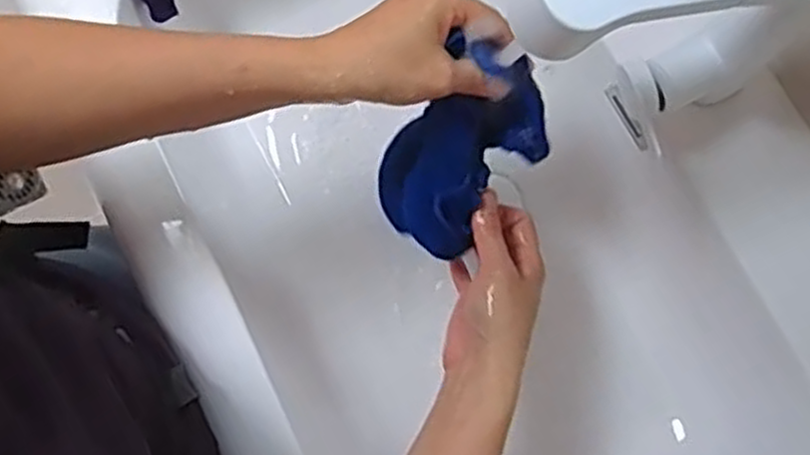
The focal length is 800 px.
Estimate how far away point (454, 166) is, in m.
0.506
